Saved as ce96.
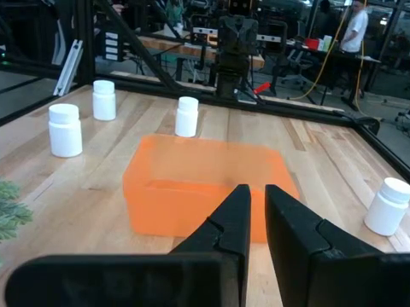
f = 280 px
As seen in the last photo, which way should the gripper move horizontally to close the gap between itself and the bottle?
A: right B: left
B
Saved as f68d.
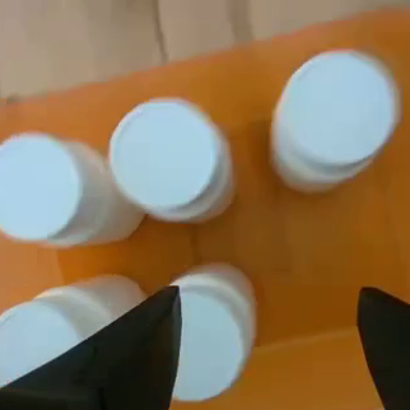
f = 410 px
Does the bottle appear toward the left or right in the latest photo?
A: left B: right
B
